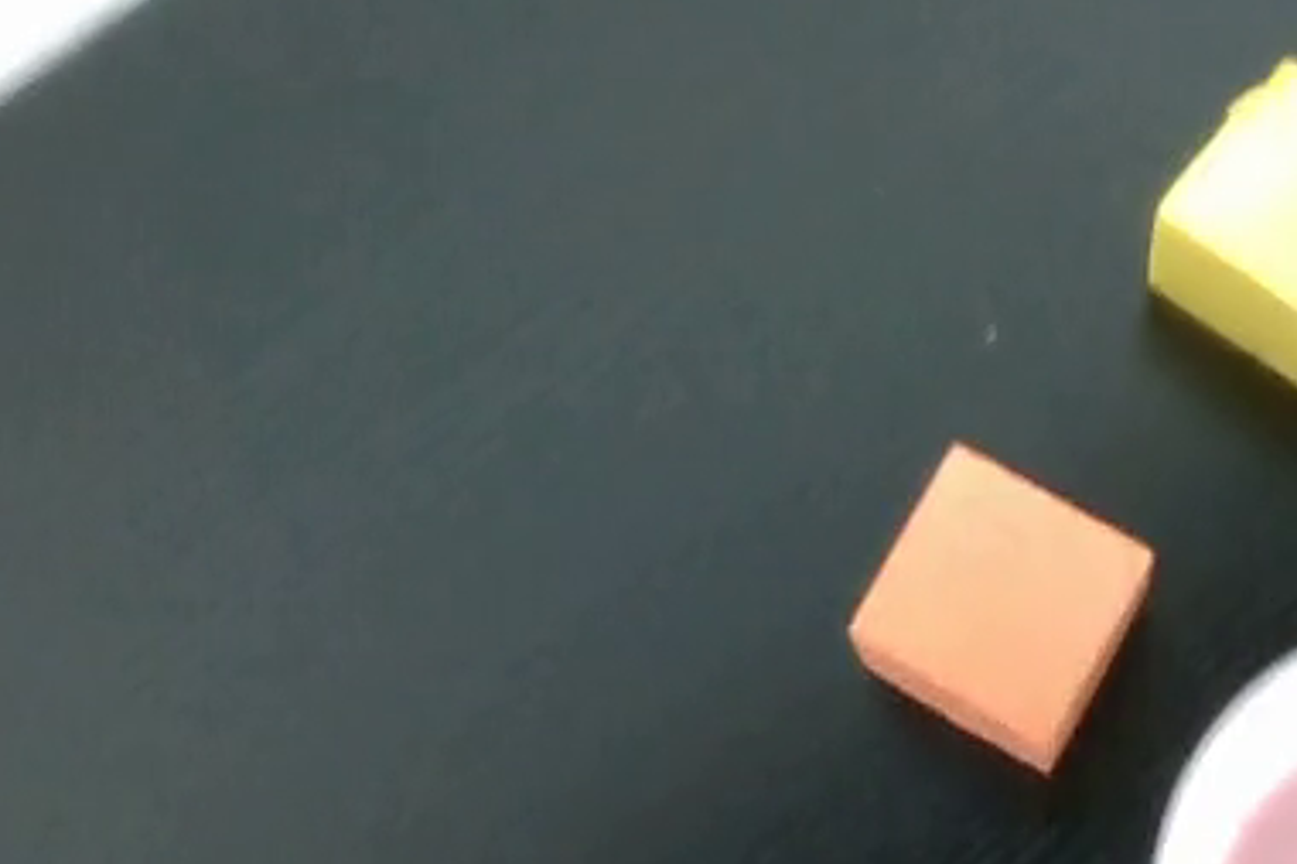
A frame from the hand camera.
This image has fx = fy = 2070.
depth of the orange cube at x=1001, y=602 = 33.4 centimetres
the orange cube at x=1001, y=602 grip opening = 3.8 centimetres
